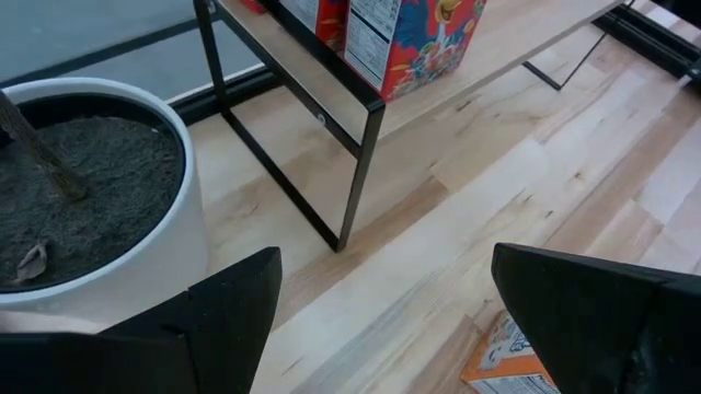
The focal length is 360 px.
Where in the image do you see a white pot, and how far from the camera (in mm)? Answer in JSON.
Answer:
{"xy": [100, 186], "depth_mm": 196}

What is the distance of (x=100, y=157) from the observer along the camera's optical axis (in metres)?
0.21

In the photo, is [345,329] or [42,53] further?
[42,53]

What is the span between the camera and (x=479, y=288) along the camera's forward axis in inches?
12.81

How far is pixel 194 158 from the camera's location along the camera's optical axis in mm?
192

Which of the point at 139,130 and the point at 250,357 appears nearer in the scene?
the point at 250,357

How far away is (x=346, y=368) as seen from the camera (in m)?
0.28

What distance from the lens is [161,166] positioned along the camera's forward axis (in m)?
0.21

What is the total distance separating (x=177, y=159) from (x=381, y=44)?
5.23 inches

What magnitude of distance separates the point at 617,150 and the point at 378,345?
0.40 m

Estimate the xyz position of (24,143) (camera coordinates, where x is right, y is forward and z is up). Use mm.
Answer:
(-144, 154, 25)

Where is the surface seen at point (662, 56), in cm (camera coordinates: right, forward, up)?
(48.8, 55.6, 22.8)

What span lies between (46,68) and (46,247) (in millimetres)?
1778

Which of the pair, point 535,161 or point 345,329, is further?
point 535,161

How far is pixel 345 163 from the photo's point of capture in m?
0.37

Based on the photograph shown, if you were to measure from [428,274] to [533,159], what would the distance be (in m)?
0.21

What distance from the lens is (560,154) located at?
428 millimetres

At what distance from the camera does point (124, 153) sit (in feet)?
0.69
